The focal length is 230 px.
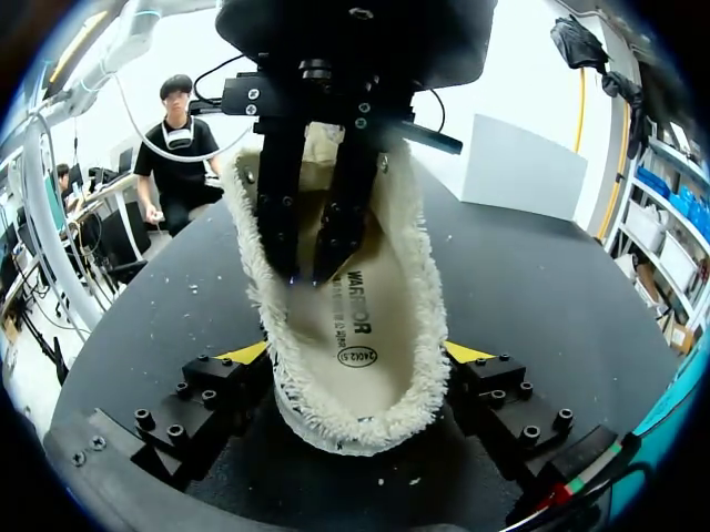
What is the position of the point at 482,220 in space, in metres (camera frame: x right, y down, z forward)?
(0.168, -0.058, 0.279)

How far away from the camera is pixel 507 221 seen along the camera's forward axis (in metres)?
0.28

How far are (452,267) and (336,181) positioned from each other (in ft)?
0.43

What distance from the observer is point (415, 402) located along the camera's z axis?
6.8cm

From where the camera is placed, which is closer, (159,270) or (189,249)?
(159,270)

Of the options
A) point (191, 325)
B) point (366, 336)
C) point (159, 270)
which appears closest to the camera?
point (366, 336)

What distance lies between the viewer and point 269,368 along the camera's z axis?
93 mm

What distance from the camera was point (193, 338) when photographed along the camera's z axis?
12.0cm

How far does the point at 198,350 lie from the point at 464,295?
0.19 metres

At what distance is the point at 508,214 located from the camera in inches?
12.02

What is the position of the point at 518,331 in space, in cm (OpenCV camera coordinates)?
(11.4, 4.8, 13.1)

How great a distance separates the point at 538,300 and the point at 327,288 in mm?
175

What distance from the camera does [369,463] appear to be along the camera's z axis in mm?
73

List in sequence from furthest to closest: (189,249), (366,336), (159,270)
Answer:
(189,249) > (159,270) > (366,336)

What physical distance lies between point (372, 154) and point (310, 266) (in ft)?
0.24

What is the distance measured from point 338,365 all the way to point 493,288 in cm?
14.3

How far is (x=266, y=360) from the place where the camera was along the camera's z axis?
9.2 centimetres

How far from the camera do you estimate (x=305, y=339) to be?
10.8cm

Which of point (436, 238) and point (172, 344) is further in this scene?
point (436, 238)

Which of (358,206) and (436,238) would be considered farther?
(436,238)

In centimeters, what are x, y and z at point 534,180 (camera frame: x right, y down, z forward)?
(29.9, -14.0, 29.3)

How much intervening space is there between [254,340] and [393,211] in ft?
0.35

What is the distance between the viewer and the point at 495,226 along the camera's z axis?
265 millimetres
